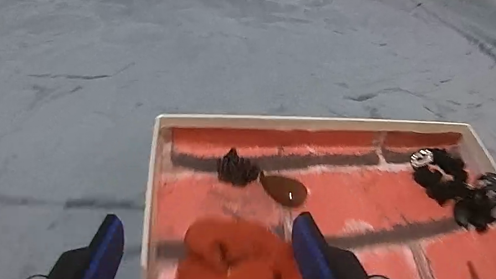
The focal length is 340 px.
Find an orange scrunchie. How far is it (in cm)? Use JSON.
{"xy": [232, 263], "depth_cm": 18.1}
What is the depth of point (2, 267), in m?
0.194
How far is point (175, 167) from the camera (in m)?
0.275
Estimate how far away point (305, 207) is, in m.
0.256
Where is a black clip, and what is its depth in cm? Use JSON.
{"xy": [459, 191], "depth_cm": 25.8}
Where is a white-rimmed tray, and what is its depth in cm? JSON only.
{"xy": [155, 186], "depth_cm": 24.0}
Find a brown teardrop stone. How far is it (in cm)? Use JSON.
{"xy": [285, 190], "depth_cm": 26.2}
